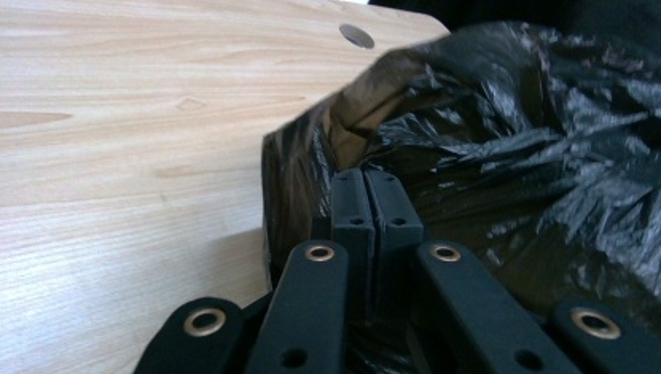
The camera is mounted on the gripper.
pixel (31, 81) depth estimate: 0.21m
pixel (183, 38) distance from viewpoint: 0.30m
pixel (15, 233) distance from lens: 0.16m
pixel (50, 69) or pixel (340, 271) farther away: pixel (50, 69)
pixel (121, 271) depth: 0.17m
